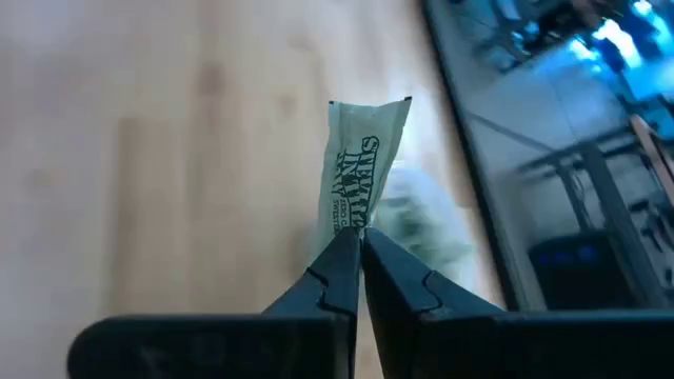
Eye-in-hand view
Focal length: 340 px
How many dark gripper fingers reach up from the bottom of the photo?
Two

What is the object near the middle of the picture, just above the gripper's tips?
A stevia sweetener packet

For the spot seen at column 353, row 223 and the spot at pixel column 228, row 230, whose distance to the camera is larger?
the spot at pixel column 228, row 230

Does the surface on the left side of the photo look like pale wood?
Yes, it looks like pale wood.

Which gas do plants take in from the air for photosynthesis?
Carbon dioxide

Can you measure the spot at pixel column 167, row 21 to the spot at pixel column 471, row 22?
378.3 cm

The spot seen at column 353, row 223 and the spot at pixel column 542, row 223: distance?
315.7 cm

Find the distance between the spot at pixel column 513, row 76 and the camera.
360.8 cm

